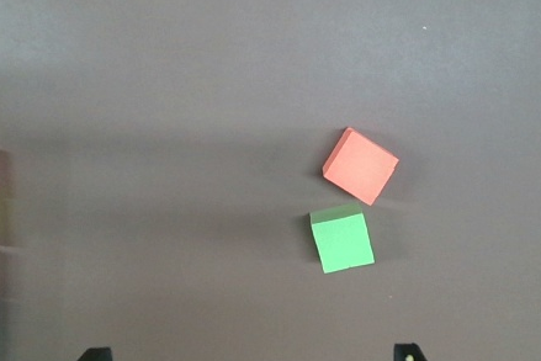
Side to side, the width of the orange block at pixel (361, 166) is about 67 millimeters.
Between the orange block at pixel (361, 166) and the green cube at pixel (339, 228), the distance is 73 millimeters.
The distance between the camera and the green cube at pixel (339, 228) comes out to 530 millimeters.
